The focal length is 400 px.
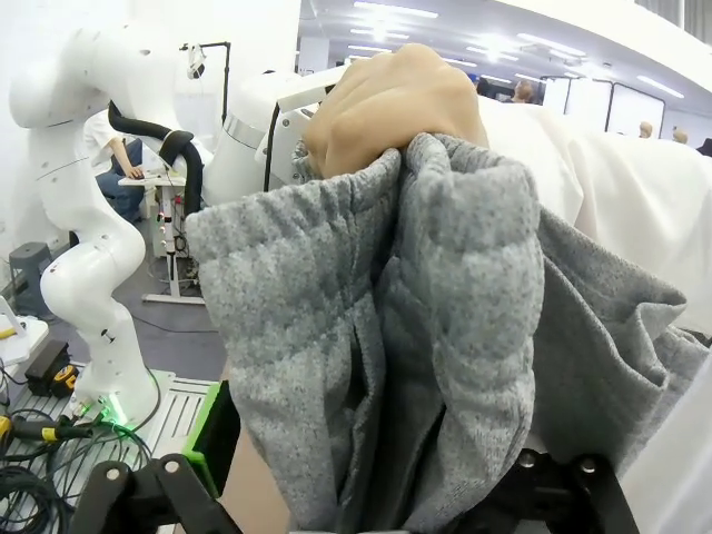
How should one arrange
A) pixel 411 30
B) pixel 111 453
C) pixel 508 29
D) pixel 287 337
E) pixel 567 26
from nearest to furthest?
pixel 287 337 → pixel 111 453 → pixel 567 26 → pixel 508 29 → pixel 411 30

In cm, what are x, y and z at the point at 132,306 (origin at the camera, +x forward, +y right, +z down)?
(233.9, -144.5, 17.8)

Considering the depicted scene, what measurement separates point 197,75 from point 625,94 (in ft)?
16.391

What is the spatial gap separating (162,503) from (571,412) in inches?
4.15

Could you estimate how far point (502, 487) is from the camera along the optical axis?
0.080m

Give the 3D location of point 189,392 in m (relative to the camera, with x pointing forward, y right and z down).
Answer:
(0.837, -0.377, 0.256)

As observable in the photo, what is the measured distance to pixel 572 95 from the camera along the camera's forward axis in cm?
477.2

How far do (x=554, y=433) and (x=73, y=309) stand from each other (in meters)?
0.685

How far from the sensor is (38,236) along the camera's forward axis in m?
2.326

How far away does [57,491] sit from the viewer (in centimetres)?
52.3

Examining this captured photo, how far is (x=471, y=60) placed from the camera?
207.55 inches

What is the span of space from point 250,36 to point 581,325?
13.115ft

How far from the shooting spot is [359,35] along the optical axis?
5295 mm

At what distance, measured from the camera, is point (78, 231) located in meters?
0.614

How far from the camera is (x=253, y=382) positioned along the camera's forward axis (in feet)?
0.245

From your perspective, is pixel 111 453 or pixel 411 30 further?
pixel 411 30

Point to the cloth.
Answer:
[445,312]
